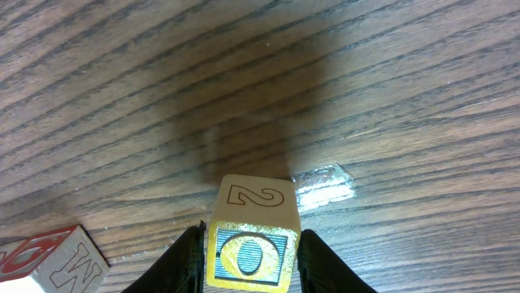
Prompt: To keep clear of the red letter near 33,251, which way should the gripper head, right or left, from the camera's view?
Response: right

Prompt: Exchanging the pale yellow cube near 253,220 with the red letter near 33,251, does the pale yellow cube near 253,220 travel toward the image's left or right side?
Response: left

